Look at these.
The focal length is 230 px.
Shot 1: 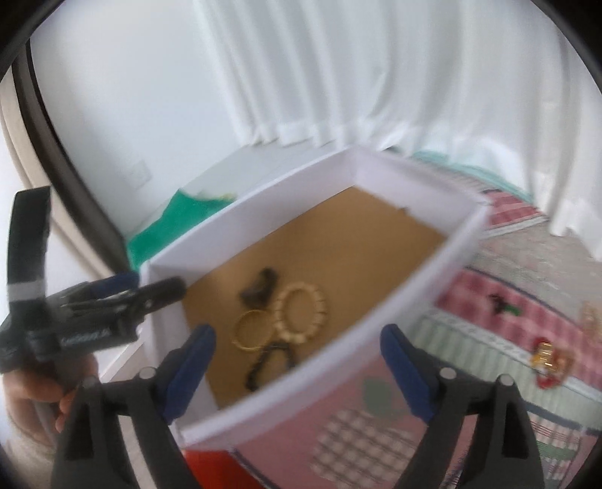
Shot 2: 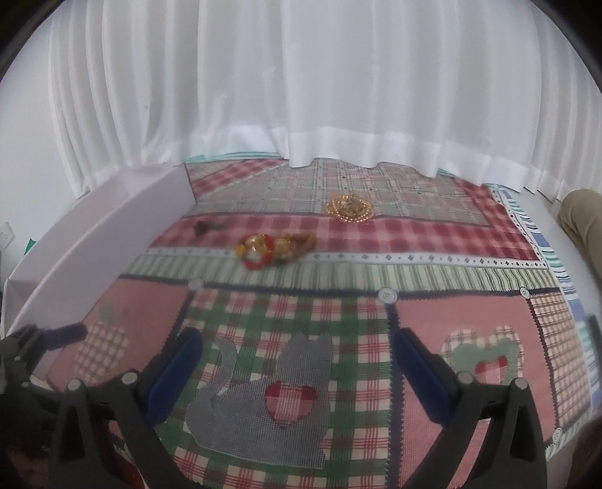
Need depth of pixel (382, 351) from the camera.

202 mm

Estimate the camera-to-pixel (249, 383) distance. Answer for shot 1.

257 mm

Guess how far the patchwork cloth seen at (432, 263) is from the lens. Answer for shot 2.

277 mm

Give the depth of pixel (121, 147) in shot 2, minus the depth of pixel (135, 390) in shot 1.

518 mm

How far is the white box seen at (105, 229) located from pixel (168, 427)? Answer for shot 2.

291 mm

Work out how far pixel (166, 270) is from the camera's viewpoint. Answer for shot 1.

356 mm

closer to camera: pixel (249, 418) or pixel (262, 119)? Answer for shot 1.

Pixel (249, 418)

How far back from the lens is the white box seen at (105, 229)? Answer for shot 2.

262 mm

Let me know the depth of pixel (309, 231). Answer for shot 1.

416 mm

